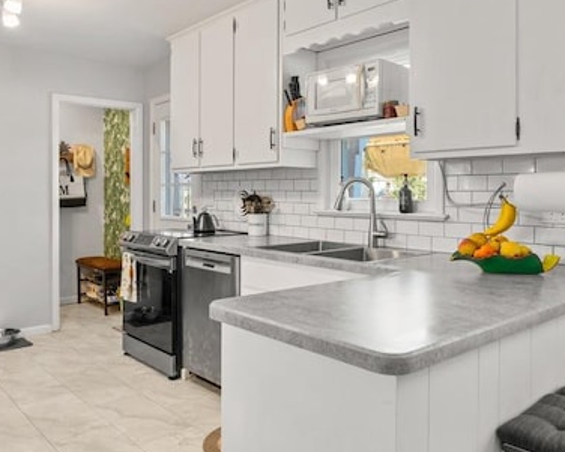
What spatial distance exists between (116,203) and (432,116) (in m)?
4.80

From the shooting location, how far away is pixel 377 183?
3298mm

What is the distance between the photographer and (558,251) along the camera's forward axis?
7.90 ft

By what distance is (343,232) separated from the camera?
3.44m

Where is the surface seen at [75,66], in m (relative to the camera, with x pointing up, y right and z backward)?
(1.42, -1.83, -4.97)

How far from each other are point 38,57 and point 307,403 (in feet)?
14.6

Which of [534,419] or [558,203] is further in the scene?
[558,203]

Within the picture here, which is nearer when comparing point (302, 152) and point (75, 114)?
point (302, 152)

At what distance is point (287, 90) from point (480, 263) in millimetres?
1730

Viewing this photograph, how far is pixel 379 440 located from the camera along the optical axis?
1.17 meters

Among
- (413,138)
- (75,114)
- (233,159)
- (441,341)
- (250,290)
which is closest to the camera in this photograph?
(441,341)

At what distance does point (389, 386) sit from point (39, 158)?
4438mm

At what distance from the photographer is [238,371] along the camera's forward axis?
1.50 m

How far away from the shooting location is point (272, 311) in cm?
148

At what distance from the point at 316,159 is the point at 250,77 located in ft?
2.24

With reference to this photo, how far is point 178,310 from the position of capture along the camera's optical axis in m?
3.68

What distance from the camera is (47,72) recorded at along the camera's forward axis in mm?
4816

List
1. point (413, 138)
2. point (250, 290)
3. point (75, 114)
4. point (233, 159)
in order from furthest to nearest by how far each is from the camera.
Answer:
point (75, 114) > point (233, 159) > point (250, 290) > point (413, 138)

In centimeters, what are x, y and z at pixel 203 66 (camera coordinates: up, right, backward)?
(114, -56, -398)

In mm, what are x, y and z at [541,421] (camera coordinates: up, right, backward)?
(-477, 638, -1408)

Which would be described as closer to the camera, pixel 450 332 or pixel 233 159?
pixel 450 332

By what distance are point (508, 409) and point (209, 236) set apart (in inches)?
107

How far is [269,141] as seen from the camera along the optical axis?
3476 millimetres
